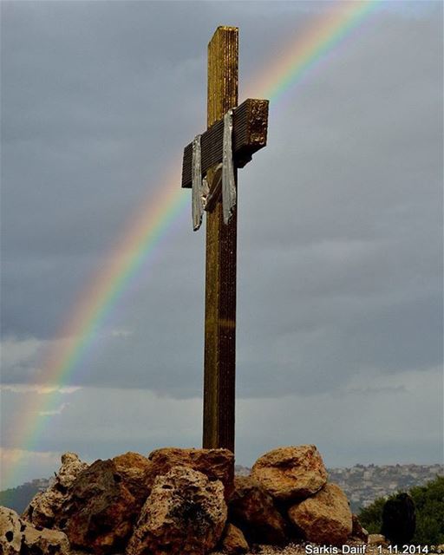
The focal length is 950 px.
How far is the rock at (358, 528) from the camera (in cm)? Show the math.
Edges: (355, 515), (354, 540)
Physical size ≈ 32.6 cm
Size in the image = √((355 − 354)² + (540 − 515)²) = 25 px
Depth = focal length × physical size ÷ size in the image = 950 × 32.6 ÷ 25 = 1238.8 cm
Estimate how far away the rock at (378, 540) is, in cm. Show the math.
Edges: (367, 542), (387, 542)
Physical size ≈ 27.9 cm
Size in the image = 387 − 367 = 20 px
Depth = focal length × physical size ÷ size in the image = 950 × 27.9 ÷ 20 = 1325.2 cm
